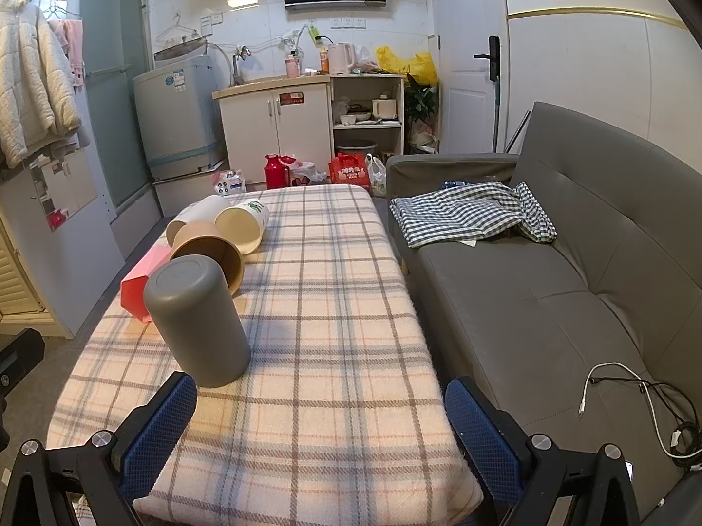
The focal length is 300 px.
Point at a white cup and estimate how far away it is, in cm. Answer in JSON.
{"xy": [242, 225], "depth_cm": 40.0}
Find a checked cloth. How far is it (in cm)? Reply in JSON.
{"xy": [472, 211], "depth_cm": 83.3}
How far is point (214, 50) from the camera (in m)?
1.610
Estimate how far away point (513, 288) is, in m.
0.620
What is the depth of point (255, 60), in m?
1.712
